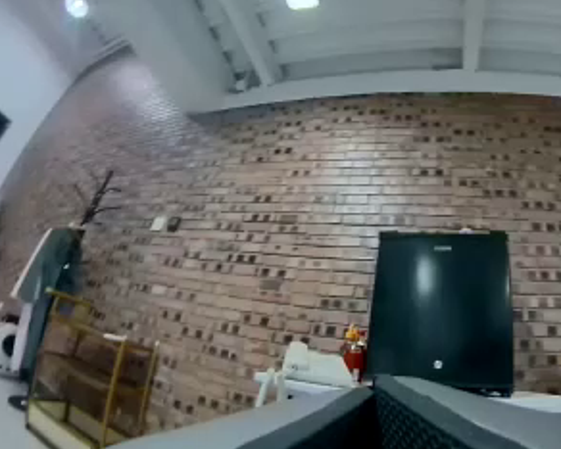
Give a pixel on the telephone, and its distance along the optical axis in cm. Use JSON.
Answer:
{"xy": [312, 371], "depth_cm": 62.4}

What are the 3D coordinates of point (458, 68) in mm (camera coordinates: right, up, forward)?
(1278, 1252, 1803)

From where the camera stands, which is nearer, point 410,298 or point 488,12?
point 410,298

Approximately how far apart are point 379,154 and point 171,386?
1668 mm

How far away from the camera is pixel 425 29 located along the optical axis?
1684mm

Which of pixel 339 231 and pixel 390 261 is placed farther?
pixel 339 231

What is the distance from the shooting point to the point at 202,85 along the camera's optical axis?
2307 millimetres

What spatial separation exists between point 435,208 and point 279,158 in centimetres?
101.0

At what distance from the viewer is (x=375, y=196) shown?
143.5 cm

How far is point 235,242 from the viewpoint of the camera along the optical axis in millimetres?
1658

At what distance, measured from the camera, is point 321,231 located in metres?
1.46

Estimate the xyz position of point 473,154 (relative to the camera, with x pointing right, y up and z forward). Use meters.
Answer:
(1.014, 0.404, 1.313)

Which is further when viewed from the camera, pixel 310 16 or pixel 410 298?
pixel 310 16

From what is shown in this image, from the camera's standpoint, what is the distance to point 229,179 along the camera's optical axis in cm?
193.8

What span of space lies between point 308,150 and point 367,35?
105.0 centimetres

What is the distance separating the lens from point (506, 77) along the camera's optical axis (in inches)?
57.99

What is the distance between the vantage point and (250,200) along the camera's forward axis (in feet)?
5.80

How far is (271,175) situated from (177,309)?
0.94m
